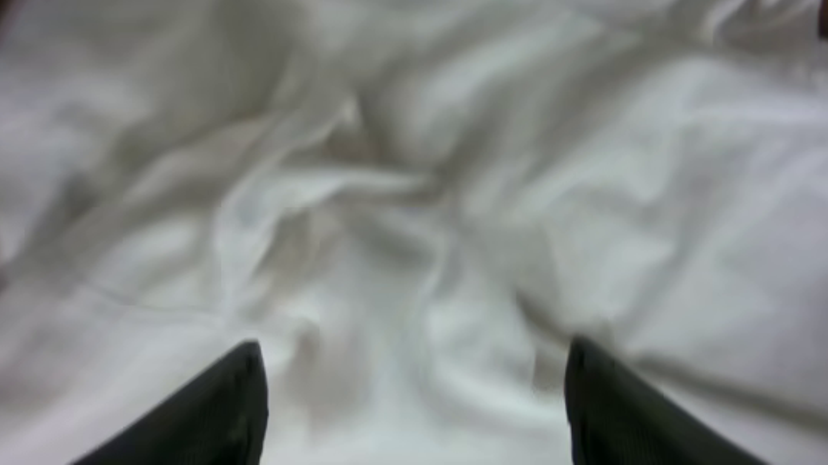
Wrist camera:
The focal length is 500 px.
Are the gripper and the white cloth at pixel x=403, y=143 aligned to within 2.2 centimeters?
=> Yes
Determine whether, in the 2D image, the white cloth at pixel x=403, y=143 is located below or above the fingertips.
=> Above
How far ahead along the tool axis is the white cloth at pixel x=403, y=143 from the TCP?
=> 9.6 centimeters
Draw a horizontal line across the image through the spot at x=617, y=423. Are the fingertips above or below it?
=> Above
